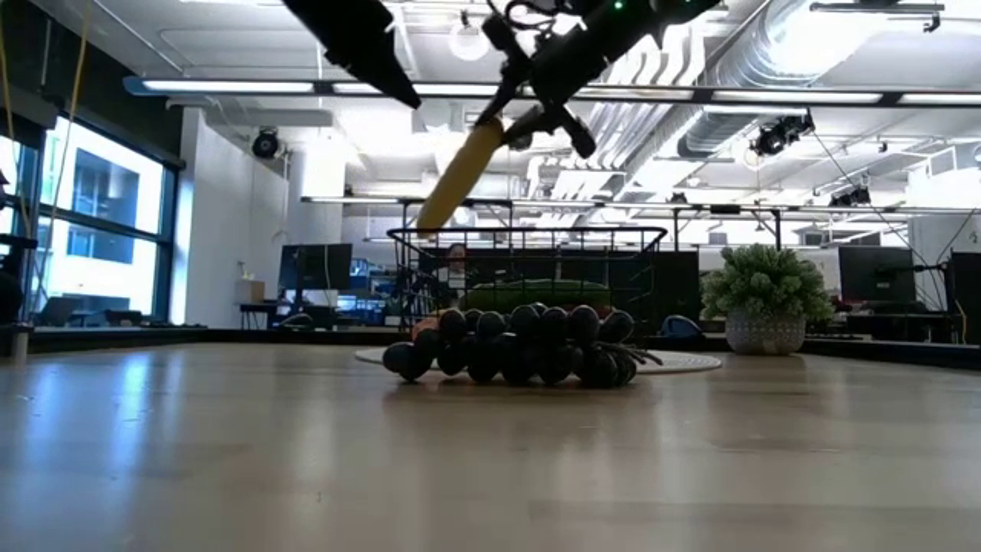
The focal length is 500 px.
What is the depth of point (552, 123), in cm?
56.7
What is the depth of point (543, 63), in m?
0.522
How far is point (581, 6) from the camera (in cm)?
54.2
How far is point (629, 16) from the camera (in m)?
0.489
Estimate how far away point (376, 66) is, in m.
0.482
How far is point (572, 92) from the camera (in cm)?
54.3
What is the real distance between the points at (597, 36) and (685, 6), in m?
0.091
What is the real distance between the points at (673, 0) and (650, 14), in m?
0.027
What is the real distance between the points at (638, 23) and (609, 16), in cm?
3.0
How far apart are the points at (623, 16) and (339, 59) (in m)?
0.275
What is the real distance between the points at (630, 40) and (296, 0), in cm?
32.2
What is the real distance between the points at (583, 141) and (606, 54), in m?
0.092
